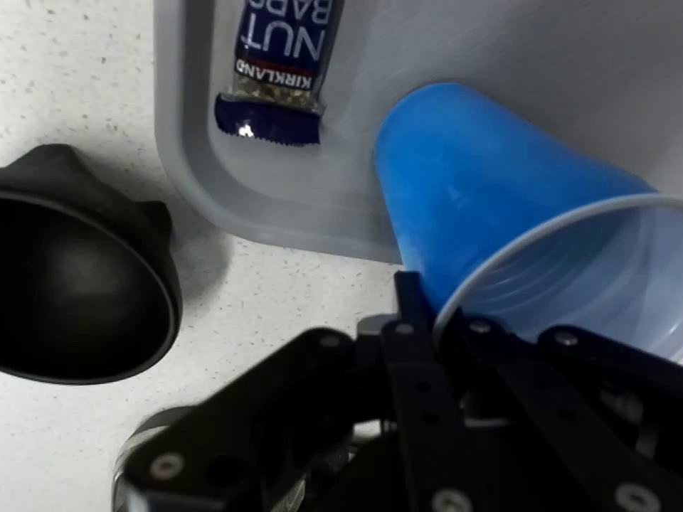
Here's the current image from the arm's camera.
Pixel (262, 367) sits 111 mm from the camera.
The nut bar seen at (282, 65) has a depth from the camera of 199 mm.
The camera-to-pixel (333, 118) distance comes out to 235 mm.
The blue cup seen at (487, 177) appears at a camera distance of 151 mm.
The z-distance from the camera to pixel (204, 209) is 247 mm.
